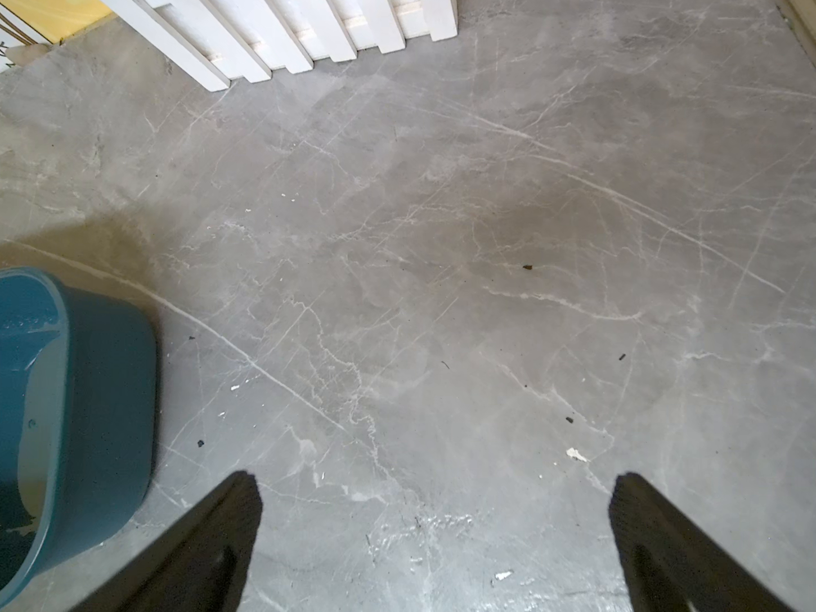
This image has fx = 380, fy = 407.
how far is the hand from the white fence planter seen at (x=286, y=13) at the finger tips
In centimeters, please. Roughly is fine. about 28 centimeters
